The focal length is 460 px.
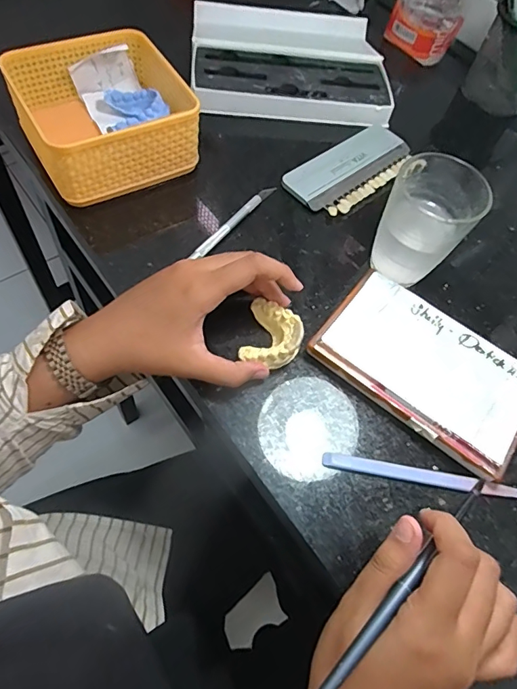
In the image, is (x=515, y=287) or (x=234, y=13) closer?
(x=515, y=287)

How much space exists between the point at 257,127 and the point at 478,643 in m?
0.456

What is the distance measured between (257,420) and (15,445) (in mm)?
169

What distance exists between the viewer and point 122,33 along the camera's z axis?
405mm

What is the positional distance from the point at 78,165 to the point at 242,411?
0.227 metres

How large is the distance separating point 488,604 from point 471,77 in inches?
22.29

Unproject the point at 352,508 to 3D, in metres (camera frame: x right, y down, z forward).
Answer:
(0.060, 0.105, 0.301)

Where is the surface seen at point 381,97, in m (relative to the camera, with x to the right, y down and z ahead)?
(0.130, -0.261, 0.476)

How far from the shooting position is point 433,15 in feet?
1.771

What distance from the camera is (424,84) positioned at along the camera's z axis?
0.617m

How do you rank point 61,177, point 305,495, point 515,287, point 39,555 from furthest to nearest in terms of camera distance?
1. point 515,287
2. point 61,177
3. point 305,495
4. point 39,555

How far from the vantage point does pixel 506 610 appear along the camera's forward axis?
0.778ft

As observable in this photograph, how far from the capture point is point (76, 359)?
0.300m

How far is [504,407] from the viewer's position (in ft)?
1.067

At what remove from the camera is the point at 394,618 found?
22.7 centimetres

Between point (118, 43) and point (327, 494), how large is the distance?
41.7 cm

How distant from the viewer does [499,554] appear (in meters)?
0.300

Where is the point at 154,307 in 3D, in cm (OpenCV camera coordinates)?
(-6.8, -2.4, 29.7)

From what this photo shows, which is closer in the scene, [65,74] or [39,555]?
[39,555]

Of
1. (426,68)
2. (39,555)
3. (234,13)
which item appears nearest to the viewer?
(39,555)

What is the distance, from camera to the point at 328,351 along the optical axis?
0.335 meters

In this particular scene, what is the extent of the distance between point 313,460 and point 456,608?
0.118 meters
